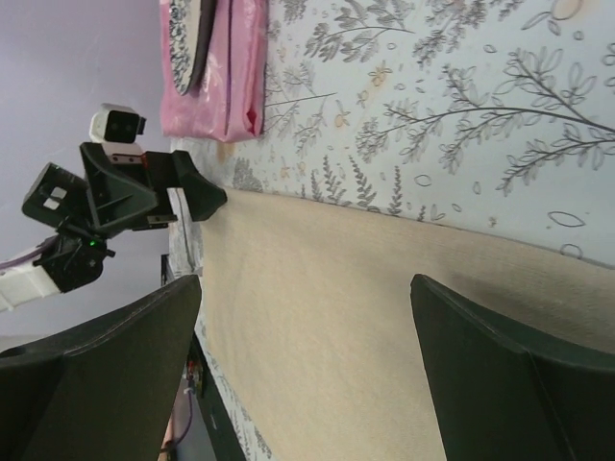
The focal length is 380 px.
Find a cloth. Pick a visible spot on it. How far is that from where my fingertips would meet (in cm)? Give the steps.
Where the fingertips would meet: at (304, 283), depth ≈ 14.9 cm
Cloth: at (221, 109), depth ≈ 44.1 cm
Forward = object depth - fingertip depth = 44.1 - 14.9 = 29.2 cm
Right of the fingertips ≈ -10.0 cm
Down from the fingertips ≈ -16.5 cm
Total distance = √(forward² + right² + down²) = √(29.2² + (-10.0)² + (-16.5)²) = 35.0 cm
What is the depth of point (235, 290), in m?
0.441
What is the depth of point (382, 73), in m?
0.202
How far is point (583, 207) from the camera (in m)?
0.121
